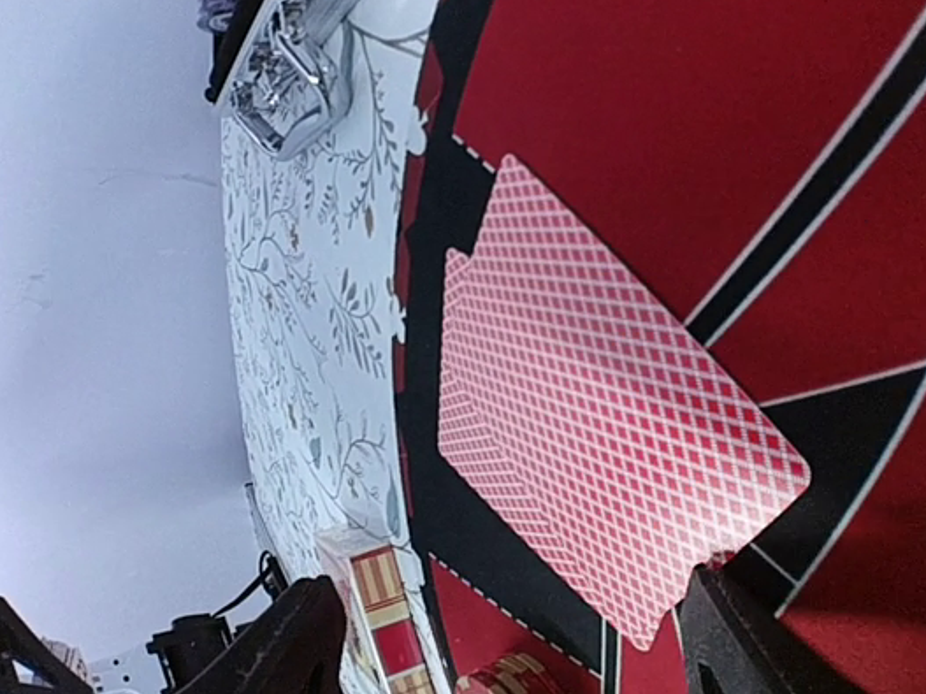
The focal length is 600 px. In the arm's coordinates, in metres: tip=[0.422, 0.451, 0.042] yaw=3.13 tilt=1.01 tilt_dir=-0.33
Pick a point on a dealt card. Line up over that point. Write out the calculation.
Dealt card: at (612, 445)
Where the gripper would land: (631, 552)
Offset right in the image ~ -0.006 m
Offset up in the image ~ 0.021 m
Image right, in the arm's axes = (cos(yaw), sin(yaw)) = (cos(3.13), sin(3.13)) = (-1.000, 0.012)
Image up, in the arm's axes = (-sin(yaw), cos(yaw)) = (-0.012, -1.000)
Move = offset right * image right + offset up * image up = -0.006 * (-1.000, 0.012) + 0.021 * (-0.012, -1.000) = (0.006, -0.021) m
Goal = tip + move = (0.422, 0.451) + (0.006, -0.021) = (0.428, 0.430) m
Distance to move = sqrt(0.006**2 + (-0.021)**2) = 0.022 m
Lined up already (within 0.02 m)? 0.022 >= 0.02, so no
